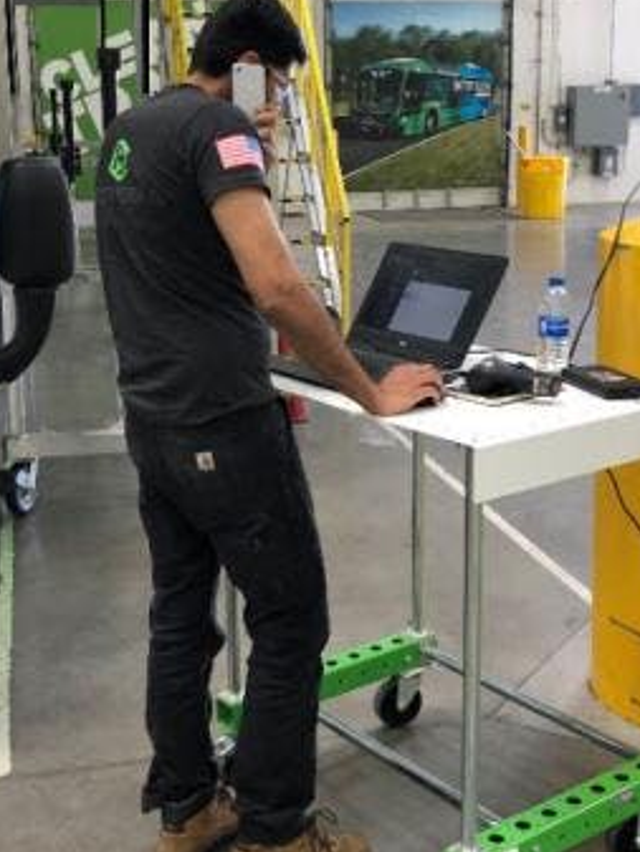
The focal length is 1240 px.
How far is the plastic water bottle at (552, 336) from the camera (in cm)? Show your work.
Edges: (556, 276), (550, 396)
Real size ≈ 27.2 cm
Apparent size = √((556 - 550)² + (396 - 276)²) = 120 px
Distance = focal length × real size / apparent size = 1240 × 27.2 / 120 = 281.1 cm
